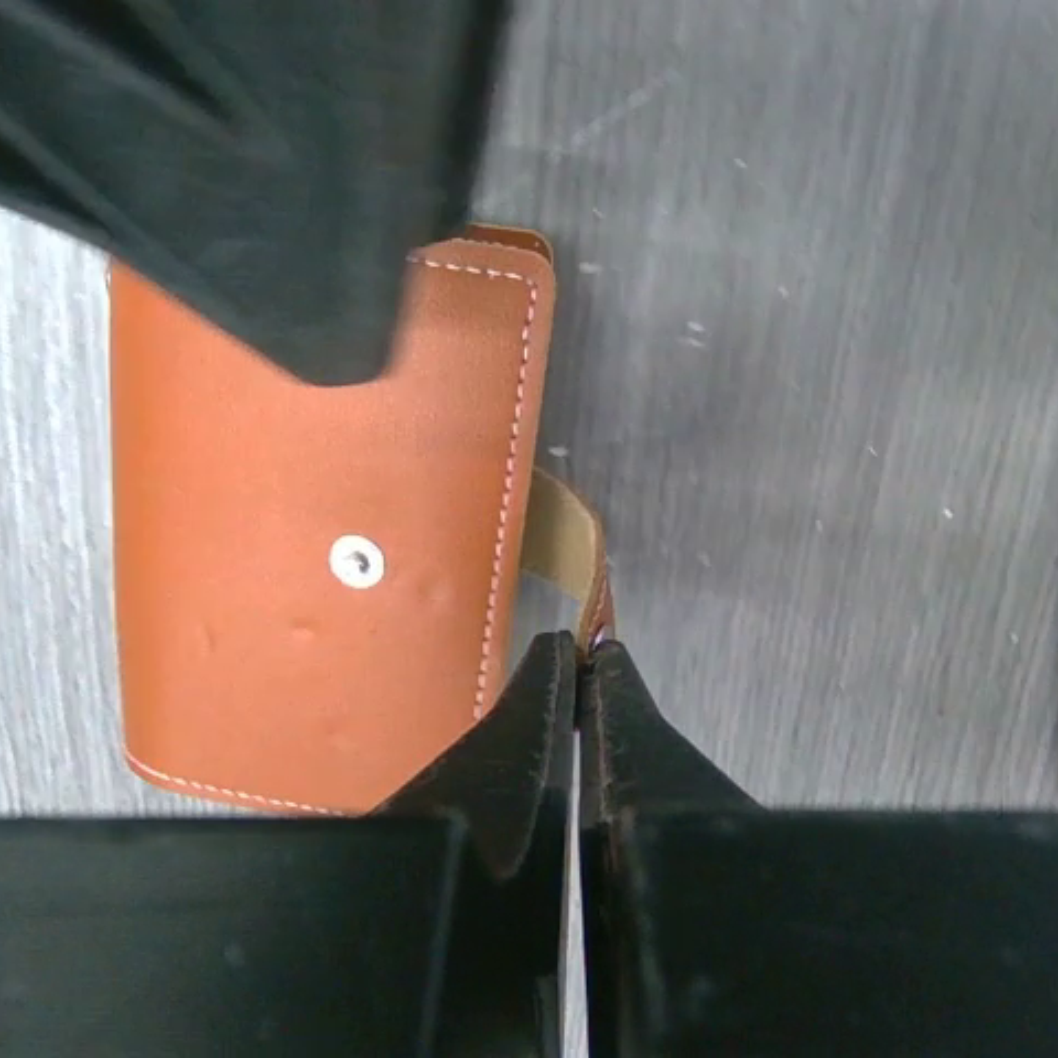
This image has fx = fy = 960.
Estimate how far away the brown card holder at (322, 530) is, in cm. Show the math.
Physical span ≈ 8.1 cm
Opposite edges: (116, 552), (583, 503)
Apparent span = √((583 − 116)² + (552 − 503)²) = 470 px
Distance = focal length × physical span / apparent span = 960 × 8.1 / 470 = 16.5 cm
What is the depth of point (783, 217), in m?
0.169
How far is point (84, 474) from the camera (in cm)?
18.1
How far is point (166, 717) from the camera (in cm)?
17.0
